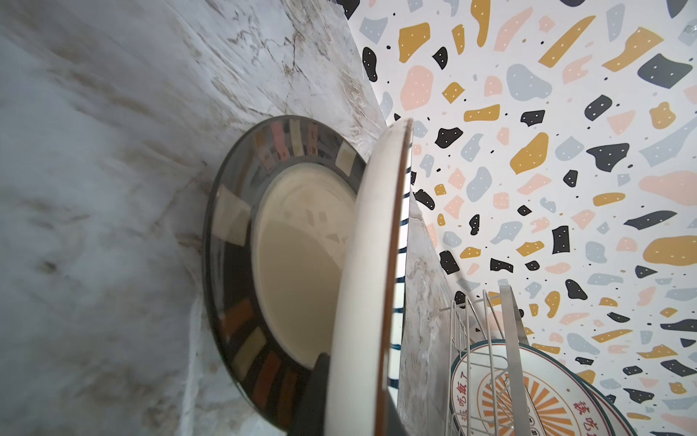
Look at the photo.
**Question:** Based on this photo, what's the distance between the point at [465, 250] and the point at [310, 53]? Answer in millimeters.
**Answer:** 439 millimetres

**Question:** Camera-to-point at [477, 184] range? Answer in millimeters.
**Answer:** 439 millimetres

**Question:** Give me the range from the camera to the point at [554, 258]. Answer in millimeters.
**Answer:** 445 millimetres

**Question:** Based on this photo, what's the distance between the point at [363, 25] and the point at [554, 258]? Answer in millimeters.
**Answer:** 505 millimetres

**Question:** Quick one: depth of the point at [310, 53]? Answer in millimeters.
**Answer:** 266 millimetres

**Question:** how far away is the point at [503, 272] from the camera in this shot
Answer in millimeters.
**Answer:** 498 millimetres

**Question:** Tell me how far it is between the point at [431, 173] and the point at [503, 272]. Answer in millimeters.
**Answer:** 244 millimetres

**Question:** How far is the point at [363, 25] from me, looking through this camera? Answer in millimeters.
**Answer:** 394 millimetres

